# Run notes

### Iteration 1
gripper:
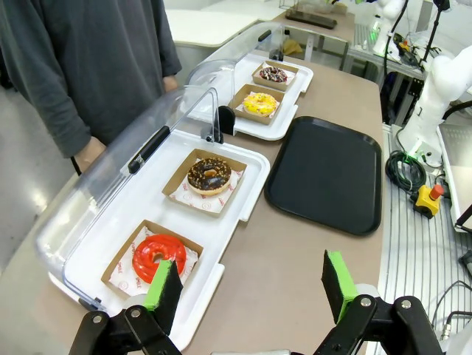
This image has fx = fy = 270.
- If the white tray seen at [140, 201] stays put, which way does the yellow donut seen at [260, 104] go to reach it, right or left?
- Left
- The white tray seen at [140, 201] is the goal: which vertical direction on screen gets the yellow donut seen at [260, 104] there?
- Down
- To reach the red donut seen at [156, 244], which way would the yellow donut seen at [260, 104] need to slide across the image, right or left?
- Left

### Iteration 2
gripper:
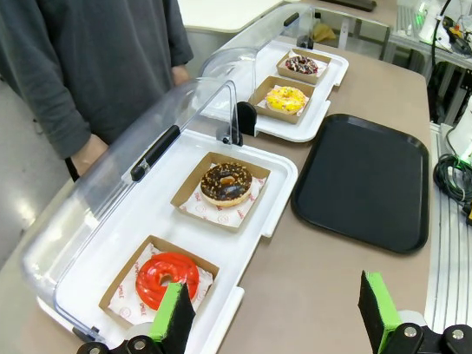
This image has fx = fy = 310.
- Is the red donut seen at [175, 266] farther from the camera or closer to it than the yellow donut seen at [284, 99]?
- Closer
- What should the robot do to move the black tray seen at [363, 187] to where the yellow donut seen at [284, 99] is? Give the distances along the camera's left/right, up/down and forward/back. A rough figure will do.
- 146 millimeters to the left, then 211 millimeters up, then 126 millimeters forward
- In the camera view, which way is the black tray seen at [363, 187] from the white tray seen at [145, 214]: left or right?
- Right
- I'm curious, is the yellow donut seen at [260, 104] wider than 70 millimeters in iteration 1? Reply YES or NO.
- YES
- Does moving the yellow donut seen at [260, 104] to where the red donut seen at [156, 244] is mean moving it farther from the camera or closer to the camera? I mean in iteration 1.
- Closer
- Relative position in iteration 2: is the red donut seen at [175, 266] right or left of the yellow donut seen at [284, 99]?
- Left
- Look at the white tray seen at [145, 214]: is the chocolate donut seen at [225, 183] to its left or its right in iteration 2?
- Right
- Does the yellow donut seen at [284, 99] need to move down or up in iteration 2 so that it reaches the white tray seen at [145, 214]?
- Down
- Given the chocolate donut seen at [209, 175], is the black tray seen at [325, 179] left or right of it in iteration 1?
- Right
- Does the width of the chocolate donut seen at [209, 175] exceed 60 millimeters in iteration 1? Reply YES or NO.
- YES
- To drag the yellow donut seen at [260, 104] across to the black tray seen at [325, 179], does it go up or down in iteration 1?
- Down
